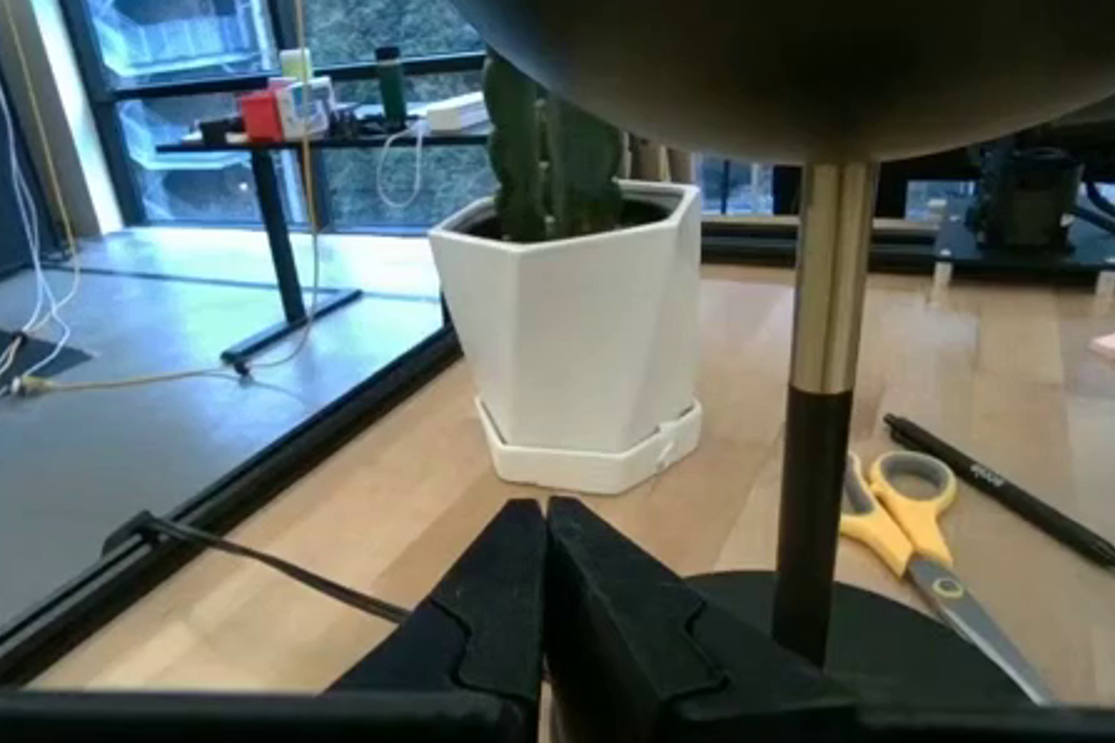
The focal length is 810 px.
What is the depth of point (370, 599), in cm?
35.4
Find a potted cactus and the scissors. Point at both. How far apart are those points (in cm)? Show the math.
Potted cactus: at (569, 253), depth ≈ 37.1 cm
Scissors: at (891, 519), depth ≈ 37.3 cm
Difference across the image ≈ 19.4 cm
Depth difference = 37.3 - 37.1 = 0.2 cm
Distance = sqrt(difference across the image^2 + depth difference^2) = sqrt(19.4^2 + 0.2^2) = 19.4 cm
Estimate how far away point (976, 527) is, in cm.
37.5
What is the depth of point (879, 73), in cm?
12.1
